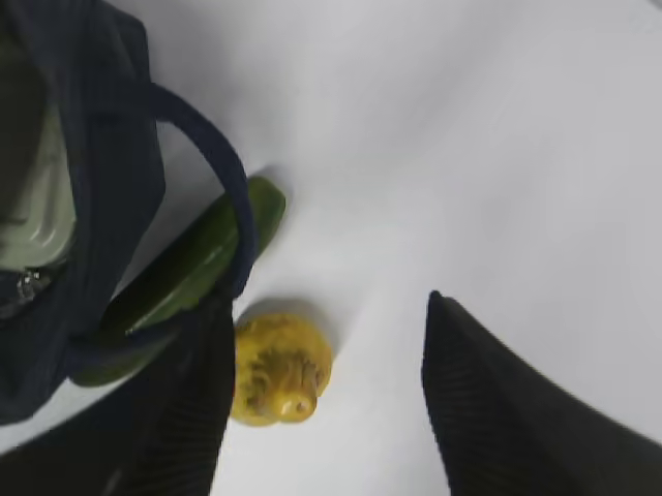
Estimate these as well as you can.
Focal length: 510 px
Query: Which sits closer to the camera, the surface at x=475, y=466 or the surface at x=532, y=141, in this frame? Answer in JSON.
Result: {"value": "surface at x=475, y=466"}
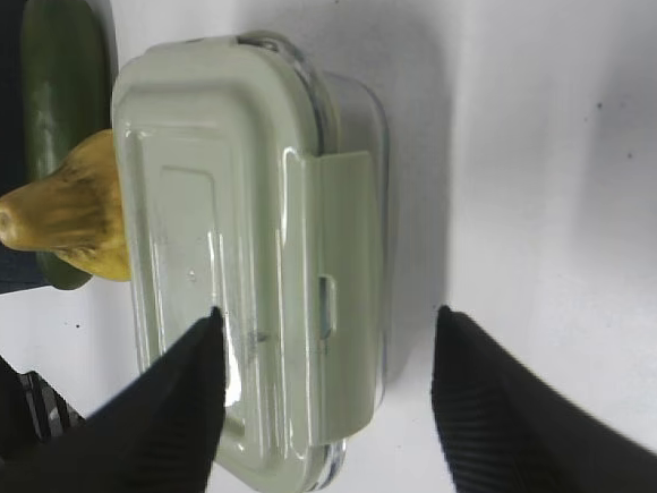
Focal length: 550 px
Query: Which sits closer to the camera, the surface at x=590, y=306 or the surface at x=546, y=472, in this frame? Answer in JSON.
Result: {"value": "surface at x=546, y=472"}
